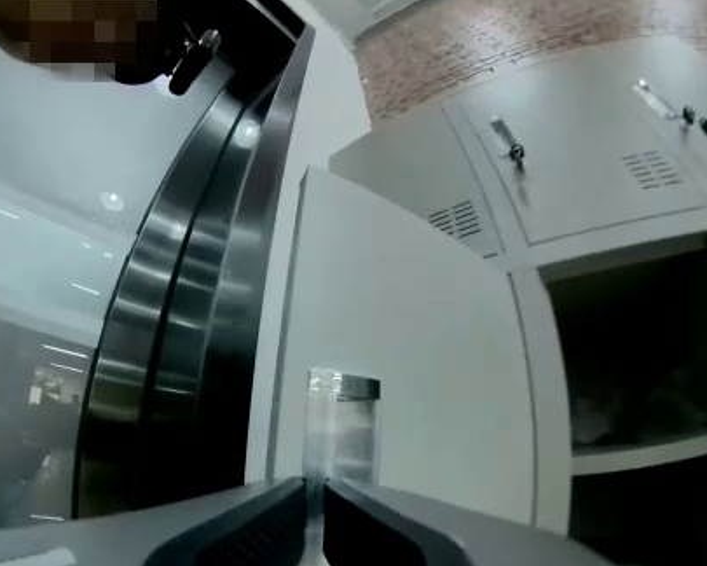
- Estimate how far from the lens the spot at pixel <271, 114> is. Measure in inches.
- 21.7 inches
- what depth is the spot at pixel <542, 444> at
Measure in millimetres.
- 200 millimetres
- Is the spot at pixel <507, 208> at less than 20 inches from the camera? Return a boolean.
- true
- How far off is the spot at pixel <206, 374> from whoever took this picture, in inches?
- 10.0 inches
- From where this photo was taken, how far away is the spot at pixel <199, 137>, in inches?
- 24.2 inches
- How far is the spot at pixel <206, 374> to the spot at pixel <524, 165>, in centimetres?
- 49.9 centimetres
